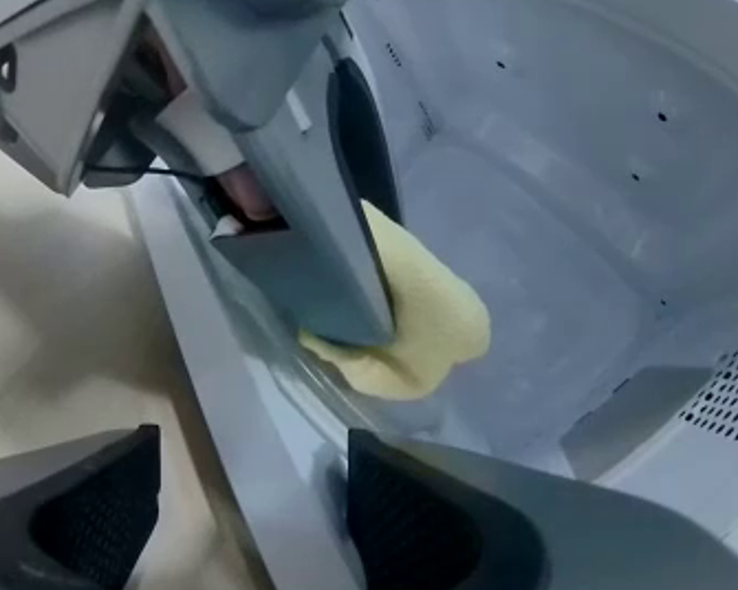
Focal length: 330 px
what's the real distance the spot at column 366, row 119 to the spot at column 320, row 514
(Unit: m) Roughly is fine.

0.13 m

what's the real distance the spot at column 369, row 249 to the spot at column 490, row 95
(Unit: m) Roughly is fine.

0.24 m

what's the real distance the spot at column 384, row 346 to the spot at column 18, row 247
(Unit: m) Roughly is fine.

0.17 m

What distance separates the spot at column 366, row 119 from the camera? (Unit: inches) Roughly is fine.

5 in

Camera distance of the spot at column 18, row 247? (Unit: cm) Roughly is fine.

9 cm

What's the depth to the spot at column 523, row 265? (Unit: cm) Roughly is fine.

32 cm

